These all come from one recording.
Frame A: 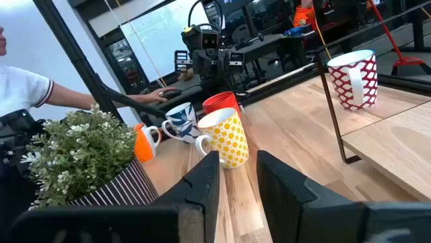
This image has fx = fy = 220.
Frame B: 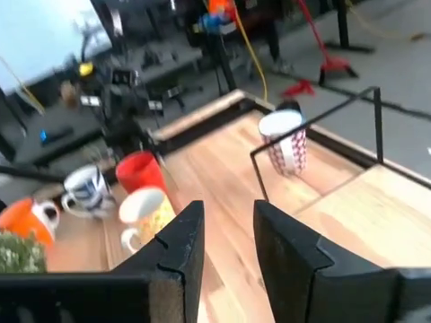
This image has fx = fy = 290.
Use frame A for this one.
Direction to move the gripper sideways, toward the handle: right.
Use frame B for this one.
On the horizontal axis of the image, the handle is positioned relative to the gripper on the left.
